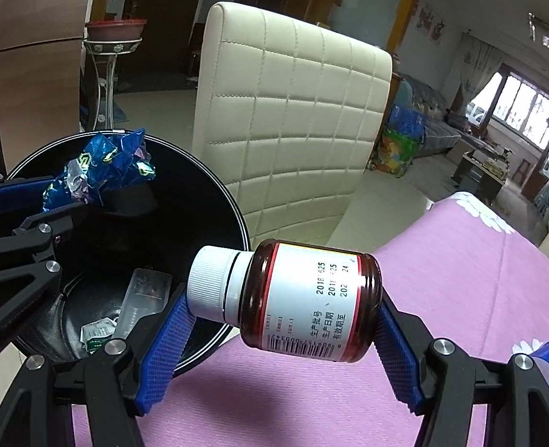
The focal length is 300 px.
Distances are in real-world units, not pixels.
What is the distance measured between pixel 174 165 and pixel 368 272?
0.234 meters

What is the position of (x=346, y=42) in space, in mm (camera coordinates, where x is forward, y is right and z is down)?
(439, 125, -314)

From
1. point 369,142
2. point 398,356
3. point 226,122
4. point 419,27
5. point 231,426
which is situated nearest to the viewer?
point 398,356

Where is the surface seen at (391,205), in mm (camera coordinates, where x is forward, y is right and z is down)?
(2222, 917, -140)

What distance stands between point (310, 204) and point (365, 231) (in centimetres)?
134.7

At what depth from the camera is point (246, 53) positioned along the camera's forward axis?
13.00 inches

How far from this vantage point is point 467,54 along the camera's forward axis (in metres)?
4.168

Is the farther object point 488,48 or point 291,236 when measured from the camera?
point 488,48

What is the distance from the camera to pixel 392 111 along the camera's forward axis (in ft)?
7.905

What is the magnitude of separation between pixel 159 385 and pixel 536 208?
6.039m

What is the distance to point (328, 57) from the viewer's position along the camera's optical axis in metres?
0.423

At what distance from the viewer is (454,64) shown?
4.443 meters

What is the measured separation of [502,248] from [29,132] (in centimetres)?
158.7

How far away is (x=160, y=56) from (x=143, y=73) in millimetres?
344

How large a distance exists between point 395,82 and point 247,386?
2.363 meters

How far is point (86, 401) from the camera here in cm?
4.9

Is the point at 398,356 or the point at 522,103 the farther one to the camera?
the point at 522,103

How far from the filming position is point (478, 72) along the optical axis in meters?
4.161

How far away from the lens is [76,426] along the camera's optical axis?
0.108 m

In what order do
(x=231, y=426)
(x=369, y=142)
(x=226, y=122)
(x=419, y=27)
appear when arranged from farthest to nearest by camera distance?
(x=419, y=27), (x=369, y=142), (x=226, y=122), (x=231, y=426)

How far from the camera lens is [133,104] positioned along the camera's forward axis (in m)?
2.575

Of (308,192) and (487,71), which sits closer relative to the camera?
(308,192)

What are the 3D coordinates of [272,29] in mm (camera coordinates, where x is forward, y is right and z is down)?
(339, -4, -260)
